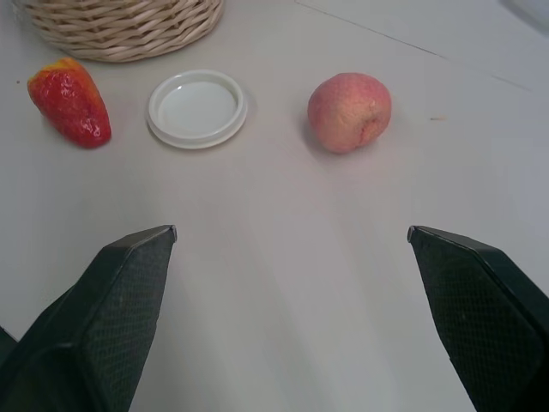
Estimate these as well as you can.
[request] What is the distance between the camera and the peach near 349,106?
[A] 24 cm
[B] 13 cm
[reply] A
[request] open gripper how much for the peach near 349,106? Round it.
[reply] 6 cm.
